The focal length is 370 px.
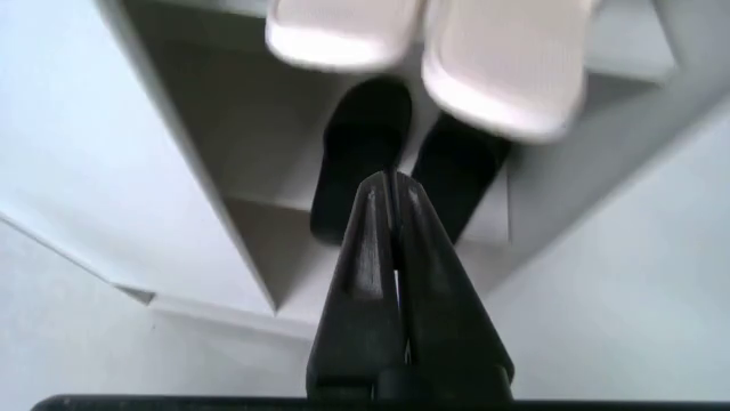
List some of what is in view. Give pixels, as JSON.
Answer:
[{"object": "white slippers", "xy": [501, 57]}, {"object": "black slippers", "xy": [359, 148]}]

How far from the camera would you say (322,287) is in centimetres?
60.4

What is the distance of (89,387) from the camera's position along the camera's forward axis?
640 millimetres

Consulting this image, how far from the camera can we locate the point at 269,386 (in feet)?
2.113

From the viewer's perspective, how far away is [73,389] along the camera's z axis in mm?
635
